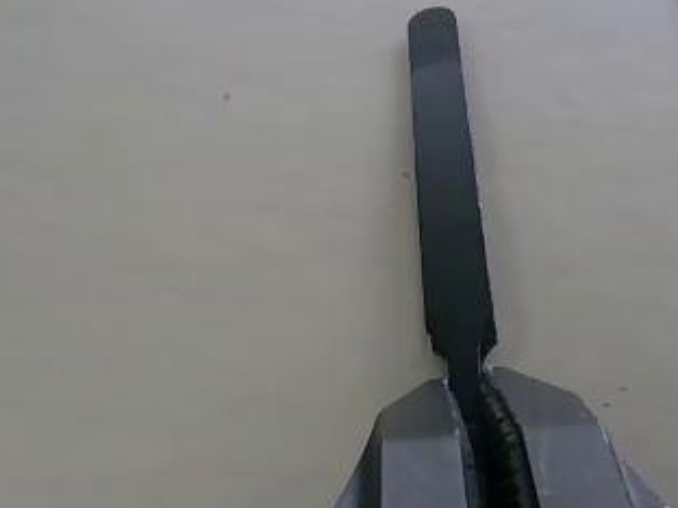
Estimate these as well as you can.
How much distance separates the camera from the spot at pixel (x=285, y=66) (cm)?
13.5
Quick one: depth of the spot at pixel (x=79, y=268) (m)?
0.109
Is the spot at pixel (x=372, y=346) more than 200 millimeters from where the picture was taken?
no
